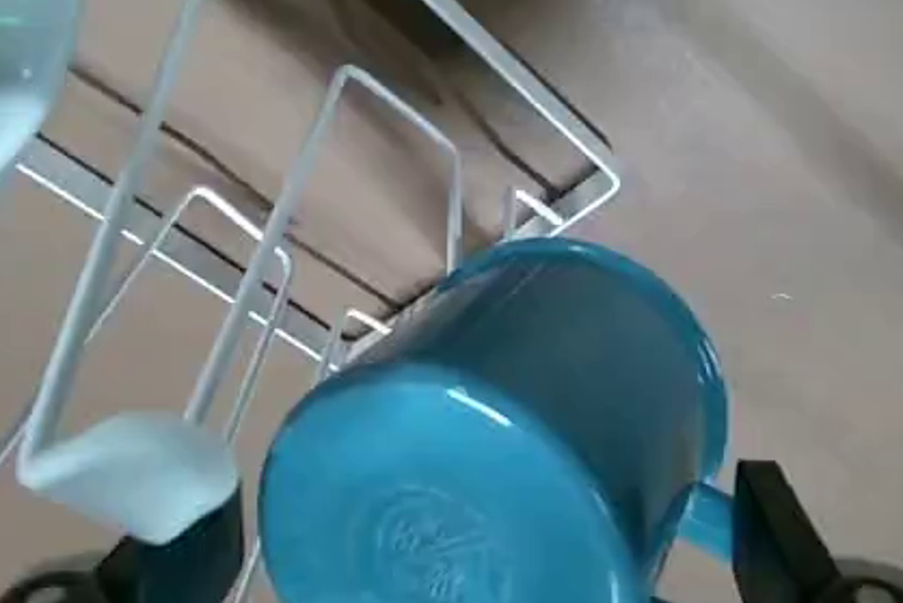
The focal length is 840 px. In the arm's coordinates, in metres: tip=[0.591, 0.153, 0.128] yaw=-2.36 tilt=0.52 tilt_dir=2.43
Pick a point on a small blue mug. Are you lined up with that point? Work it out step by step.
Small blue mug: at (491, 483)
Spot straight below the gripper: (492, 473)
Offset right in the picture ~ 0.001 m
Offset up in the picture ~ 0.027 m
Picture right, in the arm's axes = (cos(yaw), sin(yaw)) = (cos(-2.36), sin(-2.36)) = (-0.710, -0.704)
Picture up, in the arm's axes = (-sin(yaw), cos(yaw)) = (0.704, -0.710)
Move = offset right * picture right + offset up * picture up = 0.001 * (-0.710, -0.704) + 0.027 * (0.704, -0.710) = (0.018, -0.020) m
New position = tip + move = (0.591, 0.153) + (0.018, -0.020) = (0.609, 0.133) m
Length of the move = sqrt(0.018**2 + (-0.020)**2) = 0.027 m
Lined up (within 0.02 m)? 0.027 >= 0.02, so no
